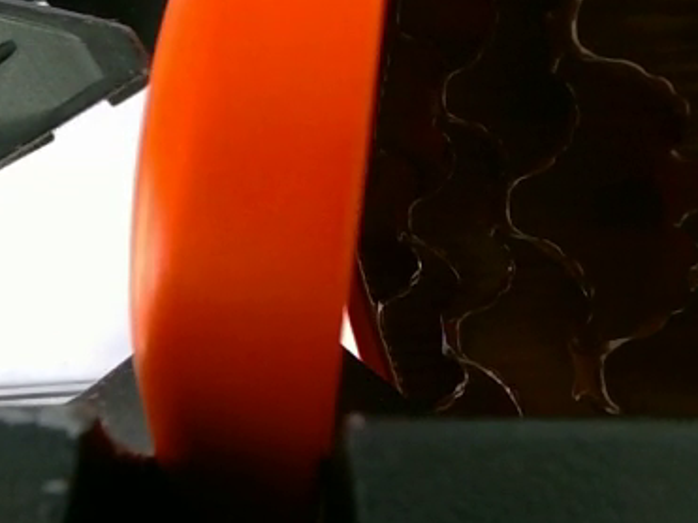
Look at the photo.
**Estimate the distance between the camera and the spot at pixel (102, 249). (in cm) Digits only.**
76.6

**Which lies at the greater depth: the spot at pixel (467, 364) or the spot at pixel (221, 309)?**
spot at pixel (467, 364)

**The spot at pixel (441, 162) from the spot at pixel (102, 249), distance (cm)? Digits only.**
61.6

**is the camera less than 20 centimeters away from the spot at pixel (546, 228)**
yes

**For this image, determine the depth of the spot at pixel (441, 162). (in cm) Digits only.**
22.4

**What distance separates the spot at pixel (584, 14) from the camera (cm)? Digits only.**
12.9

